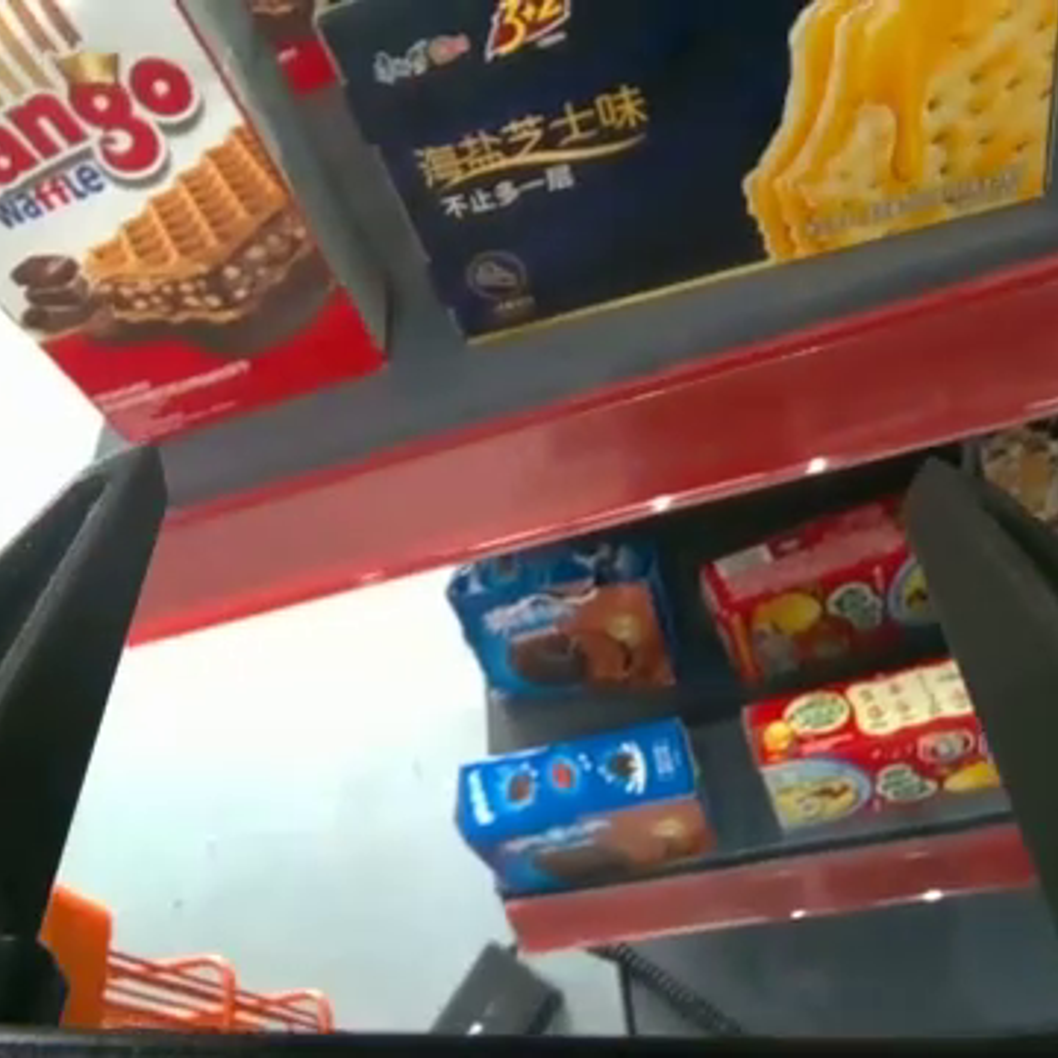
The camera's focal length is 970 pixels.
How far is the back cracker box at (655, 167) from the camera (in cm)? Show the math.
Physical size ≈ 16.2 cm
Edges: (386, 167), (1044, 167)
Size in pixels = 1044 − 386 = 658 px
Distance from the camera = focal length × physical size ÷ size in pixels = 970 × 16.2 ÷ 658 = 23.9 cm
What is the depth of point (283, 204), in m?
0.254
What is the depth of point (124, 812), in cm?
139.3
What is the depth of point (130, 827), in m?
1.369
